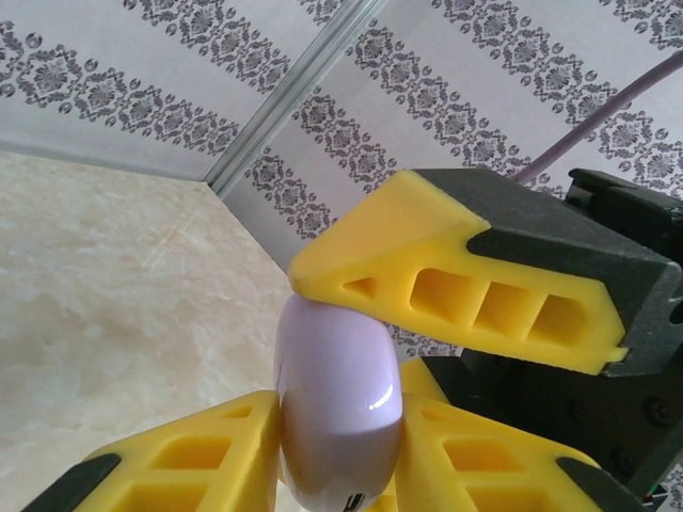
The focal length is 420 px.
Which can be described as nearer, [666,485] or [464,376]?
[464,376]

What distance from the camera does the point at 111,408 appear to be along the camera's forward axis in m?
0.284

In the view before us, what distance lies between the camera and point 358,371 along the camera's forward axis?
0.074 metres

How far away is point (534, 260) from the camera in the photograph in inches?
2.94

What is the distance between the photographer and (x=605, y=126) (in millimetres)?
564

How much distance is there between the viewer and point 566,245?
0.073 meters

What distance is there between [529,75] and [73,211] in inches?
23.73

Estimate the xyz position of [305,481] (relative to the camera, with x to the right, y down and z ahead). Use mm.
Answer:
(-5, 42, 78)

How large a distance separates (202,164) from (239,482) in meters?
0.708

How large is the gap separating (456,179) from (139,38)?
1.577 feet

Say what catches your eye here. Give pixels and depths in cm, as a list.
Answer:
- lilac charging case (333, 410): 7.3 cm

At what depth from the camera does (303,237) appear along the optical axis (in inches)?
28.44

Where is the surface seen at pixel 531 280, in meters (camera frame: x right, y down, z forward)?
(0.036, 0.004, 0.076)

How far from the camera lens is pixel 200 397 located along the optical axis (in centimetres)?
34.7

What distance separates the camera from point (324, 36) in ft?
2.168

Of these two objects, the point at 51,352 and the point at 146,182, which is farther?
the point at 146,182

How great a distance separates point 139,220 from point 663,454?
0.491 m
